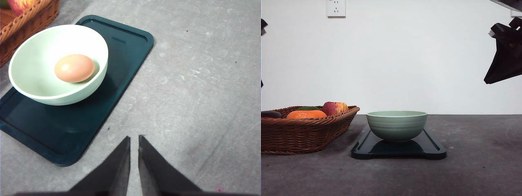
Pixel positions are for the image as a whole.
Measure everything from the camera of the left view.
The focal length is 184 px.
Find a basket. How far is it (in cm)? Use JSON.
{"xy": [33, 20], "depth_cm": 32.7}
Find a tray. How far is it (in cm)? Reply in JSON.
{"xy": [122, 53], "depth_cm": 32.8}
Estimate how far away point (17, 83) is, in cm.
23.2
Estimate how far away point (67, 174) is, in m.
0.23
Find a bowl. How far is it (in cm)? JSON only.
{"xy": [37, 82], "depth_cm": 27.3}
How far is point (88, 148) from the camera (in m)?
0.25
